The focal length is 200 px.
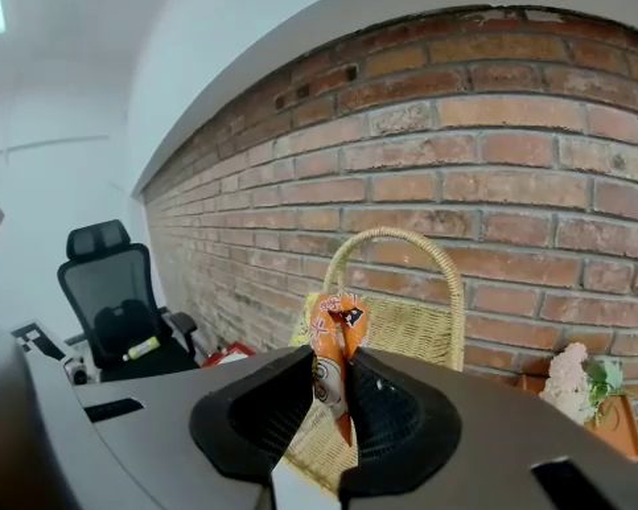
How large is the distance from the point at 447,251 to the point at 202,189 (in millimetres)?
871

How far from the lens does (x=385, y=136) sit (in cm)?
30.1

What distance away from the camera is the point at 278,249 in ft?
1.736

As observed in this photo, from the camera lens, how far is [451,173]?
256 millimetres

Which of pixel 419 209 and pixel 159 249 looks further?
pixel 159 249

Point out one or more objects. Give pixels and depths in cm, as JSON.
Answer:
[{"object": "slim orange packet", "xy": [337, 319], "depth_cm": 10.2}]

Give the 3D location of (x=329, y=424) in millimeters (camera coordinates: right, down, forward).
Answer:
(15, 288, 280)

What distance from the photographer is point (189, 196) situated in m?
0.857

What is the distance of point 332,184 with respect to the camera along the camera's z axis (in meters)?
0.386

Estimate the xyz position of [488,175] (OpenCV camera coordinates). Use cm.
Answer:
(24.6, -11.7, 22.3)

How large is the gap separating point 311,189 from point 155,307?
1.120 meters

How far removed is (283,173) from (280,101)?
0.603 feet

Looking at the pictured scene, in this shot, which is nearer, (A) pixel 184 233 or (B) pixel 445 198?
(B) pixel 445 198

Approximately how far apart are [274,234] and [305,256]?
4.62 inches

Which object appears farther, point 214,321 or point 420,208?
point 214,321

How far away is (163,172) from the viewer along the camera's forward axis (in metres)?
1.105

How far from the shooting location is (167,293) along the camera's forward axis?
186.1 cm

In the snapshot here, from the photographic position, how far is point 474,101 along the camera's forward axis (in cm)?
20.0
